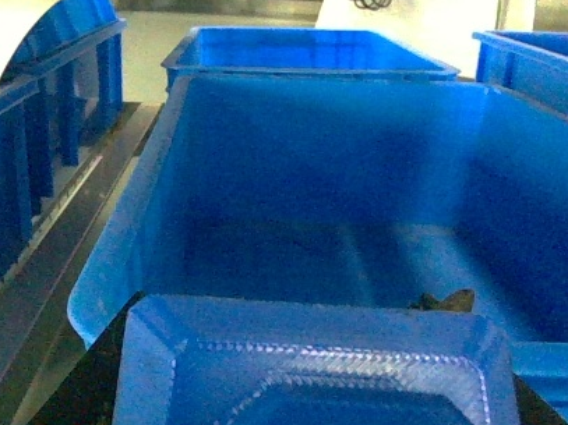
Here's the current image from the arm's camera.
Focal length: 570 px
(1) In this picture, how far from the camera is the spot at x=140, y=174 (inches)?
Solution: 11.7 in
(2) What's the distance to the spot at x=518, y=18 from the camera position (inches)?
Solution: 51.0 in
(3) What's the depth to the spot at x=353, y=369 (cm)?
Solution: 6.2 cm
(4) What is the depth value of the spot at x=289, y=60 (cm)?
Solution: 99.6 cm
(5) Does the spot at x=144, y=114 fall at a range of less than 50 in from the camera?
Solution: yes
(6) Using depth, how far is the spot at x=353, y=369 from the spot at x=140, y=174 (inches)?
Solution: 9.9 in
